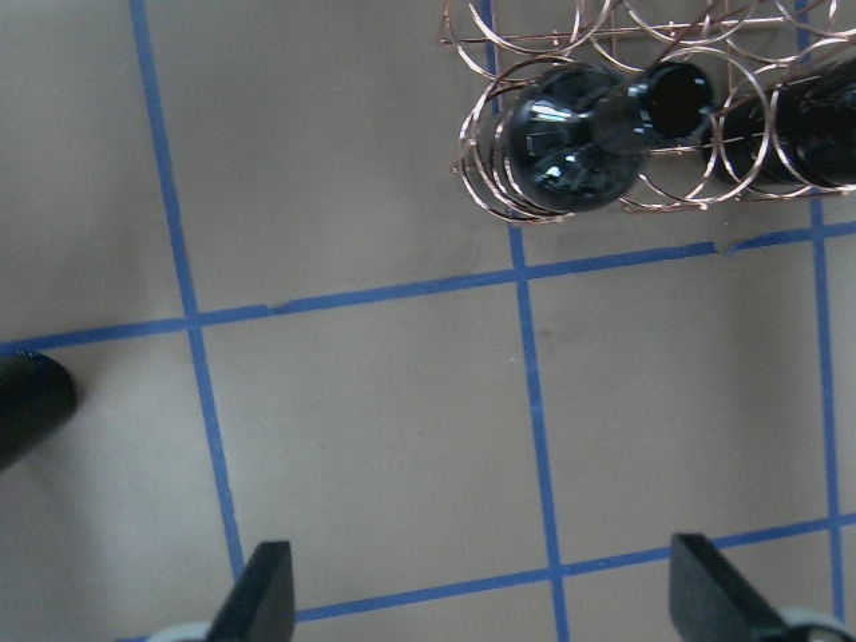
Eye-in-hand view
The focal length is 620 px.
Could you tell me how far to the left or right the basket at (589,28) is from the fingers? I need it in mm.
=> Right: 101 millimetres
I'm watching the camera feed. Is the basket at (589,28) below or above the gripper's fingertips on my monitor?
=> Above
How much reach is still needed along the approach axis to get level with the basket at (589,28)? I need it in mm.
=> ~305 millimetres
